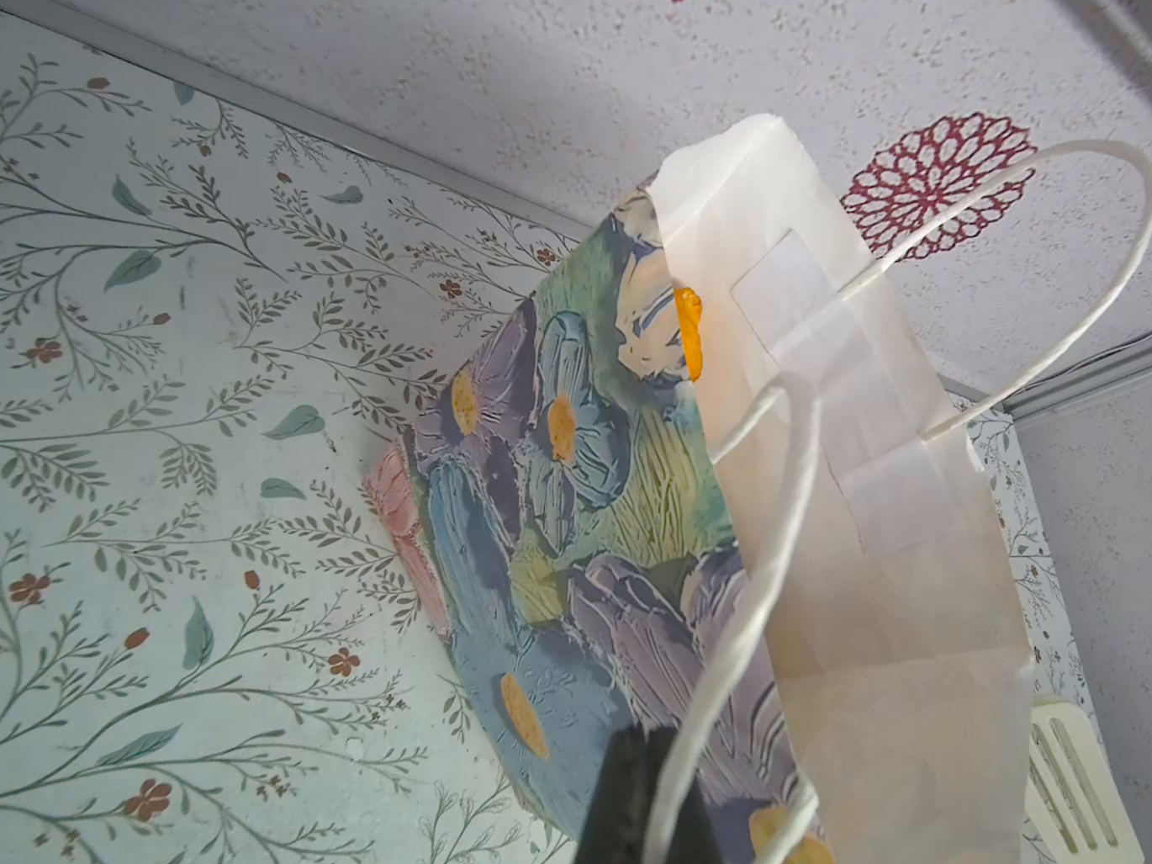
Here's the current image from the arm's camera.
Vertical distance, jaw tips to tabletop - 28.7 cm
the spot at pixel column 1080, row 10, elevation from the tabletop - 31.3 cm
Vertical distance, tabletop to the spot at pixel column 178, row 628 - 0.0 cm
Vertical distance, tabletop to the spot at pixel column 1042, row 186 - 21.8 cm
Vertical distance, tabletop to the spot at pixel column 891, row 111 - 19.7 cm
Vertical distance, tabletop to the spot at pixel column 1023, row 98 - 25.7 cm
